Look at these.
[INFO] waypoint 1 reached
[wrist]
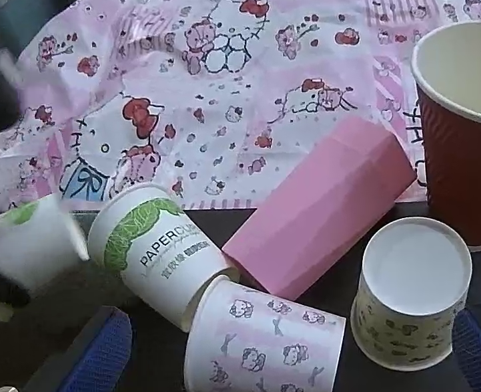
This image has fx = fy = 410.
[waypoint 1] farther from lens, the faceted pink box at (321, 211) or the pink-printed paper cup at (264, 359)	faceted pink box
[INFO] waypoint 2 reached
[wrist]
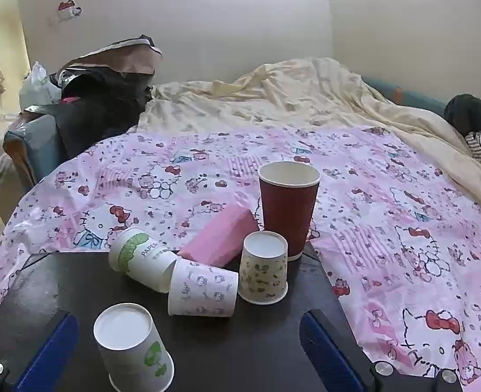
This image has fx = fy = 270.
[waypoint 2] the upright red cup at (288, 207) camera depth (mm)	339
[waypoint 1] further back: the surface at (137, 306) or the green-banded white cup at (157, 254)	surface at (137, 306)
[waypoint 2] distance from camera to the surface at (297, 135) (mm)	883
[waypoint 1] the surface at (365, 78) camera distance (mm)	357
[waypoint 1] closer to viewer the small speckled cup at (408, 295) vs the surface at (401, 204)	small speckled cup at (408, 295)
